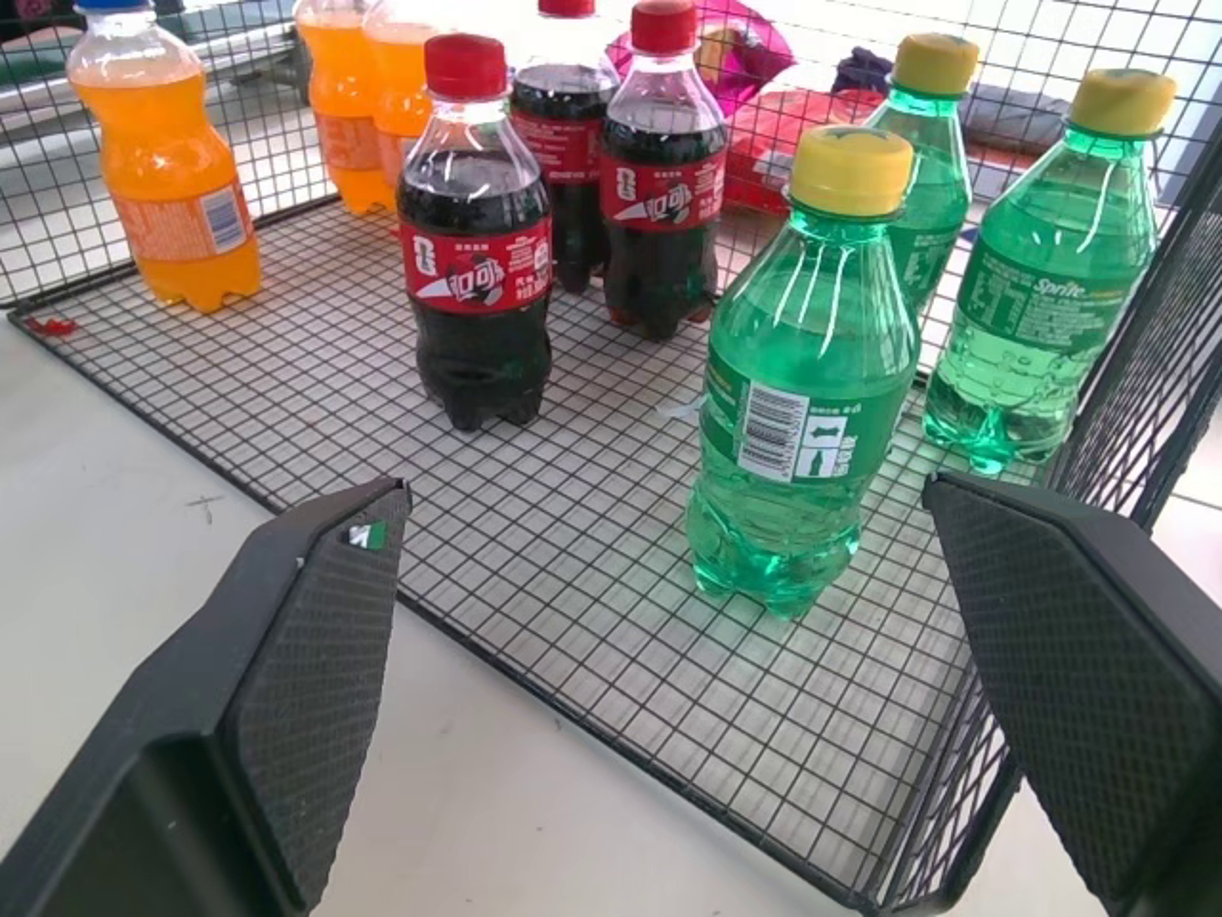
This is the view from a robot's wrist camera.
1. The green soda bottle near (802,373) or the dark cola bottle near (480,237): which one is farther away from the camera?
the dark cola bottle
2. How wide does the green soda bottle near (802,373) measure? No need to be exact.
approx. 0.06 m
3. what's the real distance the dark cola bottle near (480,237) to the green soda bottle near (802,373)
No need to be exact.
approx. 0.14 m
